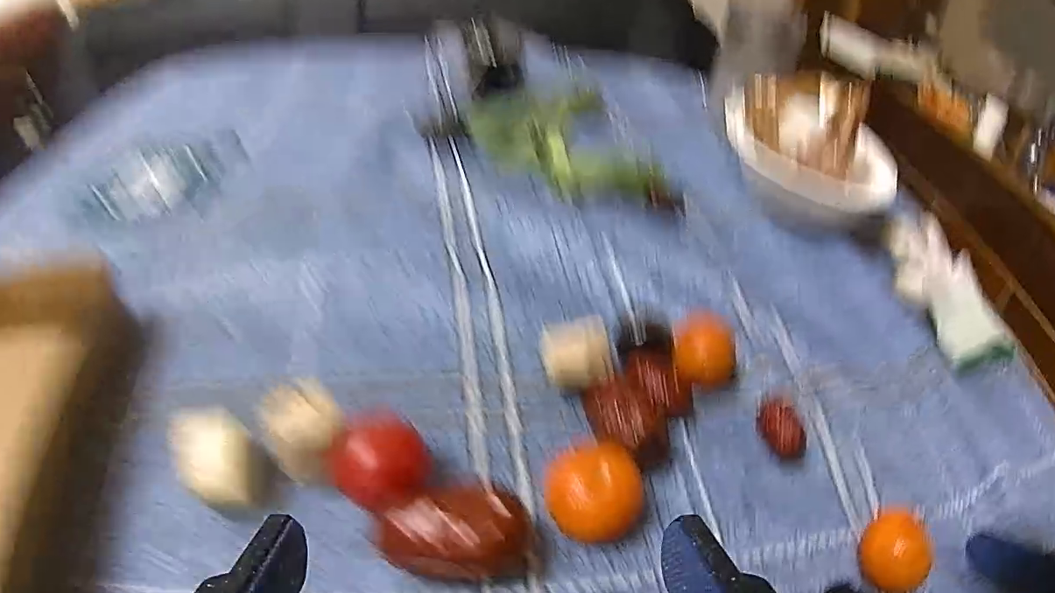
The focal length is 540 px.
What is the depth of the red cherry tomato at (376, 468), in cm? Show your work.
Physical size ≈ 3.2 cm
Edges: (354, 502), (408, 423)
Apparent size = √((408 - 354)² + (502 - 423)²) = 96 px
Depth = focal length × physical size / apparent size = 540 × 3.2 / 96 = 18.0 cm
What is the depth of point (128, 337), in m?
0.228
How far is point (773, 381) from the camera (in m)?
0.234
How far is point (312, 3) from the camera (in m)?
1.025
